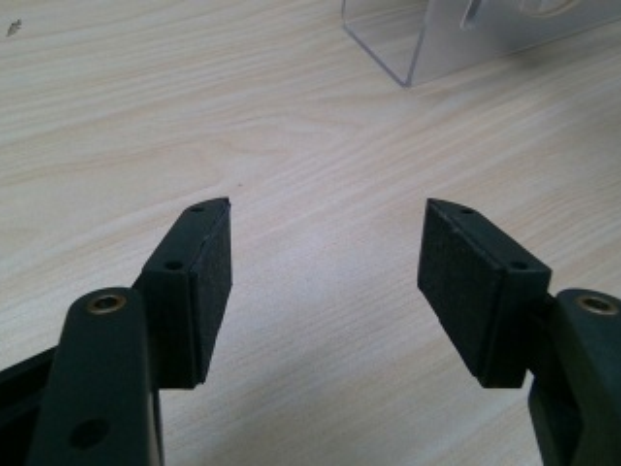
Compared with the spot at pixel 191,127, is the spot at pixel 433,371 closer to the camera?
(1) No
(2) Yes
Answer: (2) Yes
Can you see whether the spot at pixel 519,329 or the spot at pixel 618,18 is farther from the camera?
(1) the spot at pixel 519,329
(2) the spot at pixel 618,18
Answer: (2) the spot at pixel 618,18
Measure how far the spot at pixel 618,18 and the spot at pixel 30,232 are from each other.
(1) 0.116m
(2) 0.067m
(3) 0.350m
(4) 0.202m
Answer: (3) 0.350m
